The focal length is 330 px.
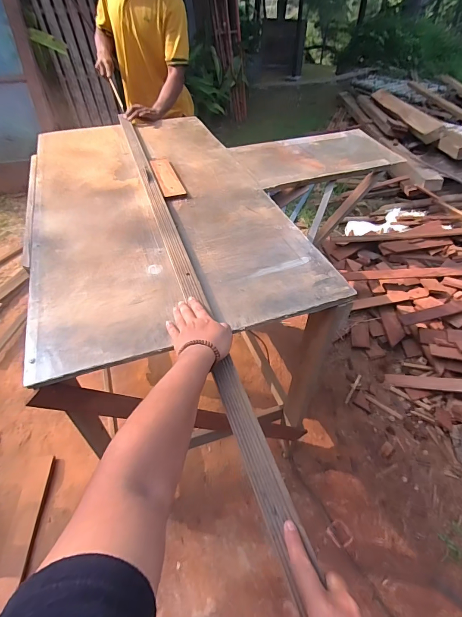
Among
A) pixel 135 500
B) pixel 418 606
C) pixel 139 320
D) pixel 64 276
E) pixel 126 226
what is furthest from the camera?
pixel 418 606

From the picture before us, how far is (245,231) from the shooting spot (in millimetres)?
874

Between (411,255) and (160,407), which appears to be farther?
(411,255)

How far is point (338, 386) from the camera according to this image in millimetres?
1587

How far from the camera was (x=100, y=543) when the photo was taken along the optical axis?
0.761ft

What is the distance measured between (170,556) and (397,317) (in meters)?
1.480

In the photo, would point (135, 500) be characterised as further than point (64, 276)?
No

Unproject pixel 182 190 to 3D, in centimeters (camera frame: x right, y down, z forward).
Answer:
(-14.9, -36.2, 101.2)

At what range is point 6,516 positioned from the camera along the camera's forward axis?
1.237 m

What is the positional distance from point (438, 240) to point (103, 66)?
7.396 feet

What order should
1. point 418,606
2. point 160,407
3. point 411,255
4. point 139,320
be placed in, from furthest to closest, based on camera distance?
1. point 411,255
2. point 418,606
3. point 139,320
4. point 160,407

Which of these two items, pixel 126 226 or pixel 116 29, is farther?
pixel 116 29

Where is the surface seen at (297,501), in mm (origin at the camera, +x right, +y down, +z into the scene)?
(262, 756, 1295)

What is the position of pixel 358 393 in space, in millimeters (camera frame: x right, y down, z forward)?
(604, 403, 1562)

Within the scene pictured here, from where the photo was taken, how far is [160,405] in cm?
38.4

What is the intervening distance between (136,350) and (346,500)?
3.677 ft

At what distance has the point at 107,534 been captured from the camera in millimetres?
239

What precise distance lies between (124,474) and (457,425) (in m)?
1.544

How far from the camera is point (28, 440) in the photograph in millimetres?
1398

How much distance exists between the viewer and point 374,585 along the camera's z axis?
1.099m

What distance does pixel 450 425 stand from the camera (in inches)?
56.03

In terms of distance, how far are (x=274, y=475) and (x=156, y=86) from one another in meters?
2.001

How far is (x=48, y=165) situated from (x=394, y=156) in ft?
4.119
